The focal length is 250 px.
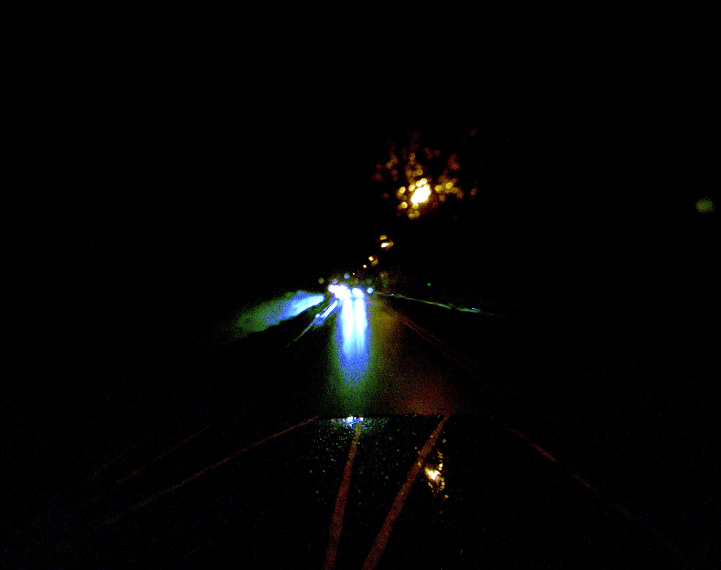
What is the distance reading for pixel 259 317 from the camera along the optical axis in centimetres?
796

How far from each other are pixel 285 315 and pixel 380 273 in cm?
5726

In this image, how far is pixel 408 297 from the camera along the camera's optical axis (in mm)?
26813

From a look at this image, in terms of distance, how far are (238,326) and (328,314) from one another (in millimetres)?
9185

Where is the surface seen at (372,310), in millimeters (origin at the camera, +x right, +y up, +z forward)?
(663, -1443, 16145)

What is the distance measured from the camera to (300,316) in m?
13.1

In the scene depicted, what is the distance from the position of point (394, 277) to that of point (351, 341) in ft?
115

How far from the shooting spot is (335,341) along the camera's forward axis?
306 inches

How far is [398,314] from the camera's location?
44.0ft

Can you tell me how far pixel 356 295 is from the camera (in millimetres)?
30817

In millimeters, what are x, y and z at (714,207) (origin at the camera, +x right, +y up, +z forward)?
(7068, 1603, 5081)

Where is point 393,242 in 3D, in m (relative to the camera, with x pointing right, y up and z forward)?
(2.40, 3.42, 19.30)

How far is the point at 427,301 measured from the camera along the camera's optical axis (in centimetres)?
2065

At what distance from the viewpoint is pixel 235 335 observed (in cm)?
626

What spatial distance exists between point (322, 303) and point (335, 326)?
11528 mm

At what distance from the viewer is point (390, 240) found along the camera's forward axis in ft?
65.1

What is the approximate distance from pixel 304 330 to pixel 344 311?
25.7 feet
